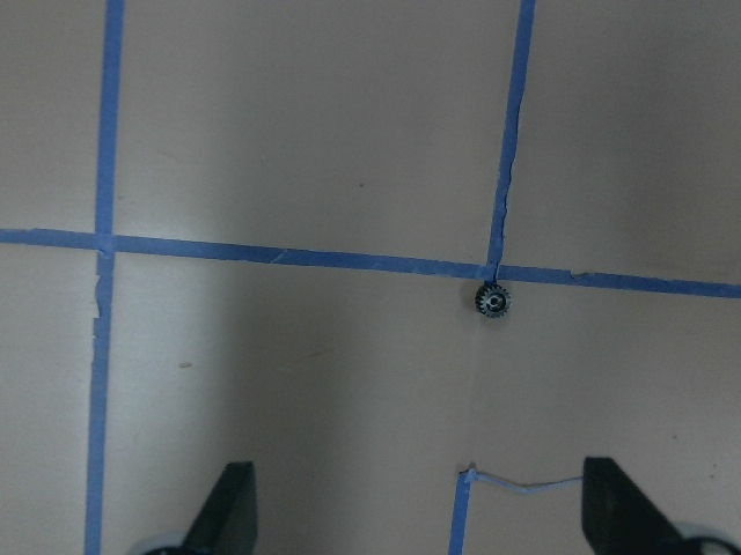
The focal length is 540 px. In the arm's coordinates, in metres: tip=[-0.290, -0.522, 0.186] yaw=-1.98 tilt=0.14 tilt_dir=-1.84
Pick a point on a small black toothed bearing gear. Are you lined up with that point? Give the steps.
Small black toothed bearing gear: at (492, 297)
Spot straight below the gripper: (355, 340)
Error right in the image ≈ 0.090 m
Error up in the image ≈ 0.026 m
Image right, in the arm's axes = (cos(yaw), sin(yaw)) = (cos(-1.98), sin(-1.98)) = (-0.398, -0.917)
Image up, in the arm's axes = (-sin(yaw), cos(yaw)) = (0.917, -0.398)
Move = error right × image right + error up × image up = 0.090 × (-0.398, -0.917) + 0.026 × (0.917, -0.398) = (-0.012, -0.093) m
New position = tip + move = (-0.290, -0.522) + (-0.012, -0.093) = (-0.302, -0.615) m
Distance to move = √((-0.012)² + (-0.093)²) = 0.094 m
Lined up (within 0.02 m)? 0.094 ≥ 0.02, so no
